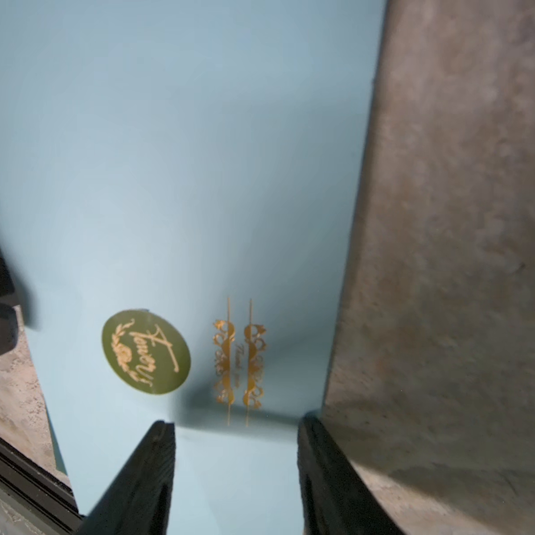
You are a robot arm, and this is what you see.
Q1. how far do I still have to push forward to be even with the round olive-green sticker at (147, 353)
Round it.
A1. Approximately 0.02 meters.

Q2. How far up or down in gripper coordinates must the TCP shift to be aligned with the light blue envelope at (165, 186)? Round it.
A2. Up 0.07 meters.

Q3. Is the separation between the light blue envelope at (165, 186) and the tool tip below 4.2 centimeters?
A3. No.

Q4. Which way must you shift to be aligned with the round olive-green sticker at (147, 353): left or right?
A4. Left!

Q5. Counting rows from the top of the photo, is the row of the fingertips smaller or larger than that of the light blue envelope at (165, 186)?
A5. Larger.

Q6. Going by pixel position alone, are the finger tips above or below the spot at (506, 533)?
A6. Above.

